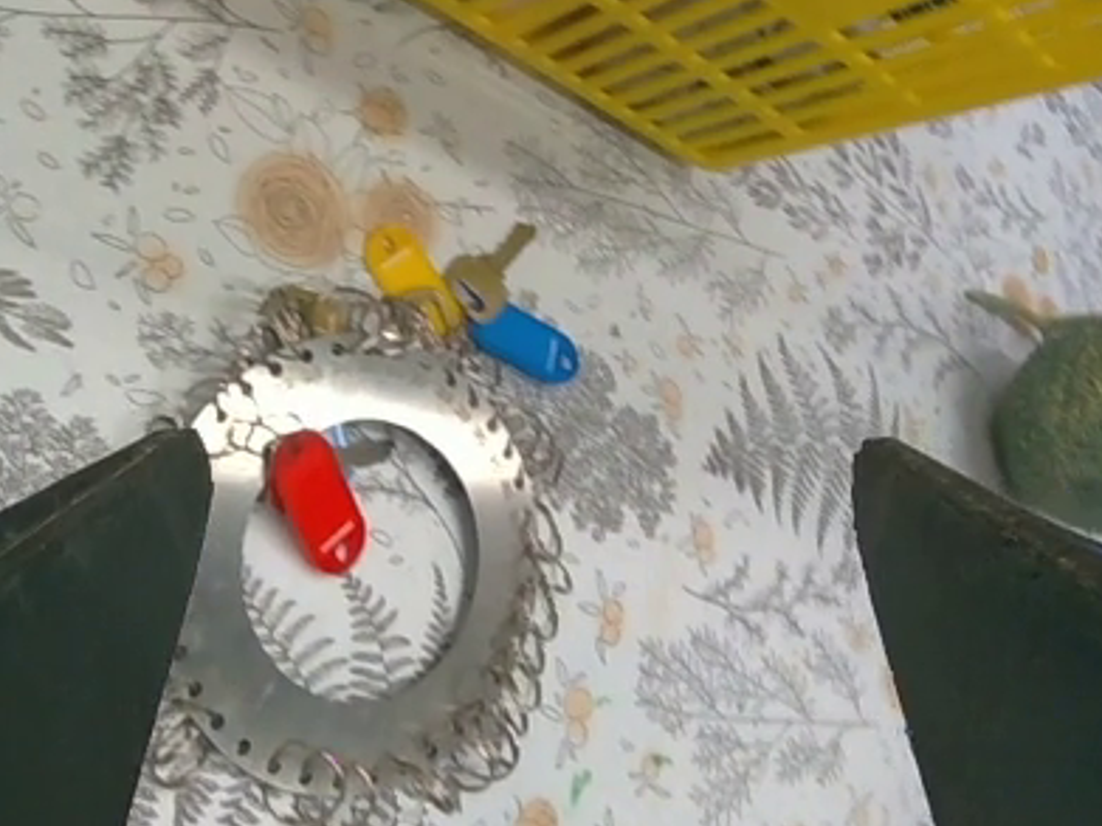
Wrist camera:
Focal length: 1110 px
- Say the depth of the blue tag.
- Maybe 40.2 cm.
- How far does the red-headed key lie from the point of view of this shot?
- 32.8 cm.
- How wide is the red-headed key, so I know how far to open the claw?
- Something like 2.1 cm.
